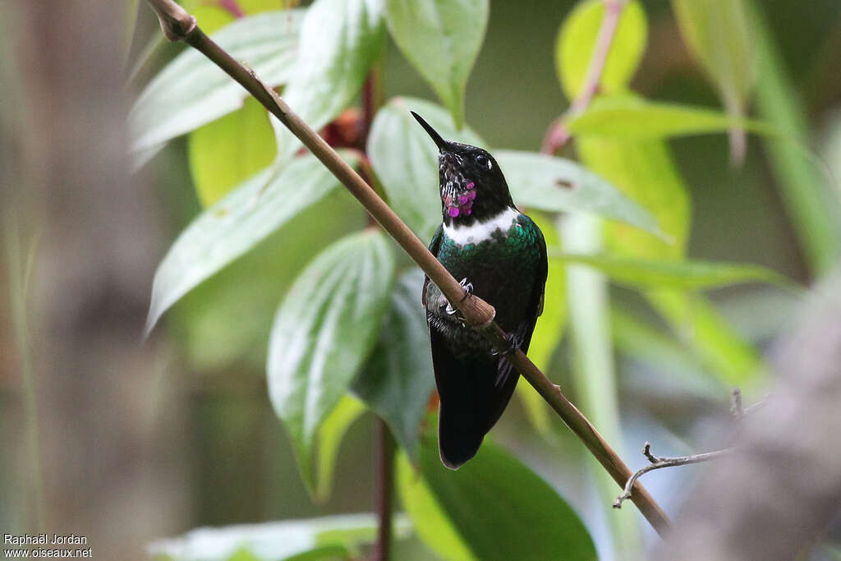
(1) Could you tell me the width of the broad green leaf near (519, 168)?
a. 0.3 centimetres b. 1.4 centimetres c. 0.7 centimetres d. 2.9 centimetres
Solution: d.
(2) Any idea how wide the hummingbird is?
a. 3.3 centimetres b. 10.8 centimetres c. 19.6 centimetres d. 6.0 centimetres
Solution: a.
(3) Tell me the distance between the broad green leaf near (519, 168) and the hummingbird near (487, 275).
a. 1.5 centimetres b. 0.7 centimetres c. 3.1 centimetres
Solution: c.
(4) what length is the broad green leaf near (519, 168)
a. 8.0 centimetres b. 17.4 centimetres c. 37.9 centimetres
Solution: a.
